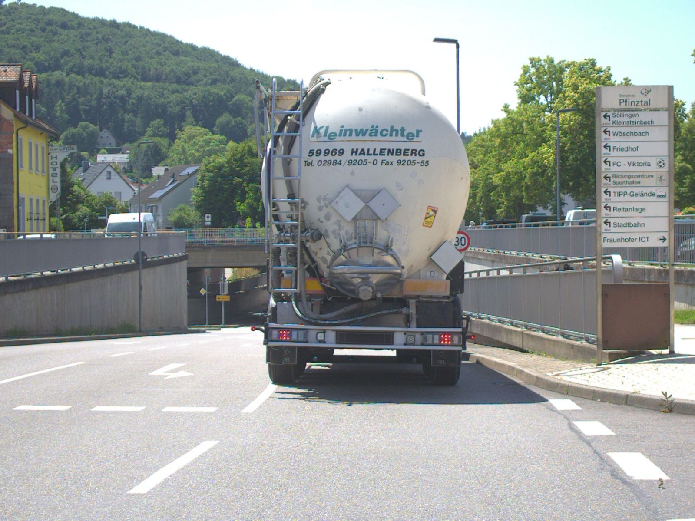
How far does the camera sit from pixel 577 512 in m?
8.43

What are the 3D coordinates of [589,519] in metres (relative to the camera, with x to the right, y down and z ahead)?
(1.36, 1.44, 8.33)

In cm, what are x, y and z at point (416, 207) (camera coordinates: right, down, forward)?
(79, -60, 1703)

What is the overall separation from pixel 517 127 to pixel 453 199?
2088 inches

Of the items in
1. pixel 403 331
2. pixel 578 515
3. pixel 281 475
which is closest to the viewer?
pixel 578 515

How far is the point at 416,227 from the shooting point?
17.0 meters

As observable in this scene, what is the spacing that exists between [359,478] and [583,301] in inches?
592

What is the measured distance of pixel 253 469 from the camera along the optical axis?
1048cm

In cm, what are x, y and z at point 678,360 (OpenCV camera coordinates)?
(433, 129, 1943)

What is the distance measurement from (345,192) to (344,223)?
14.1 inches

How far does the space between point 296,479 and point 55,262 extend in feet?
120

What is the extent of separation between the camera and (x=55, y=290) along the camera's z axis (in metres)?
45.0

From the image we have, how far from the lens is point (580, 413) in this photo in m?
15.5

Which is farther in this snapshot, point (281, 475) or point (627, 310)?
point (627, 310)

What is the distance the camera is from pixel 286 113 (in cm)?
1732

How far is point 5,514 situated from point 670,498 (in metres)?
3.89

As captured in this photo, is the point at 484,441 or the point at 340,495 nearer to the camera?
the point at 340,495

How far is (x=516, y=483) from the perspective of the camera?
9.58 meters

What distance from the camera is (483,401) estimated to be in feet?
56.1

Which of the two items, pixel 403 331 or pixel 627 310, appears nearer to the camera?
pixel 403 331

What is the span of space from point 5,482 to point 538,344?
65.7 feet

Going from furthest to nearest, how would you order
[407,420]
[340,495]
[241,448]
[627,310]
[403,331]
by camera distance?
[627,310] → [403,331] → [407,420] → [241,448] → [340,495]

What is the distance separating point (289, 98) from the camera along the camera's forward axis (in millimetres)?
17900
